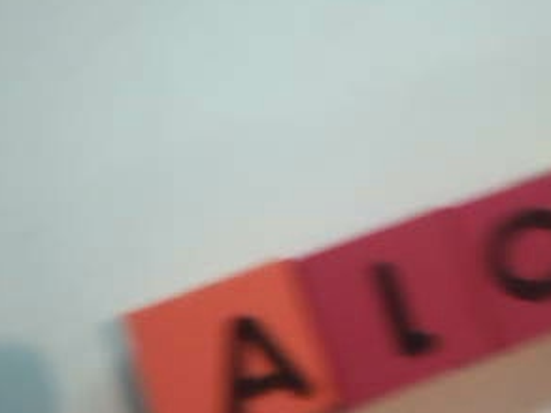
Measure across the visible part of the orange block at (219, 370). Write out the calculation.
True size ≈ 5.2 cm
Edge pixels: (145, 397), (318, 335)
Size in the image = √((318 - 145)² + (397 - 335)²) = 184 px
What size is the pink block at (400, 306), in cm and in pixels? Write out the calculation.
True size ≈ 4.7 cm
Edge pixels: (319, 333), (468, 284)
Size in the image = √((468 - 319)² + (333 - 284)²) = 157 px
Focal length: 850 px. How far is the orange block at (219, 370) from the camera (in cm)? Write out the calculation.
Distance = focal length × true size / size in the image = 850 × 5.2 / 184 = 24.0 cm
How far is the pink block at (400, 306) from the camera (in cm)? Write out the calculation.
Distance = focal length × true size / size in the image = 850 × 4.7 / 157 = 25.4 cm
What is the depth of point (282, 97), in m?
0.316
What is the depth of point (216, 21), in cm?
31.9
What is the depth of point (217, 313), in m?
0.248
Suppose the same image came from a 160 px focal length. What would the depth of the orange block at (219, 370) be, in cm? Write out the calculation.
Distance = focal length × true size / size in the image = 160 × 5.2 / 184 = 4.5 cm
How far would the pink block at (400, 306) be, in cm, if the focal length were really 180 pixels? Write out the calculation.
Distance = focal length × true size / size in the image = 180 × 4.7 / 157 = 5.4 cm
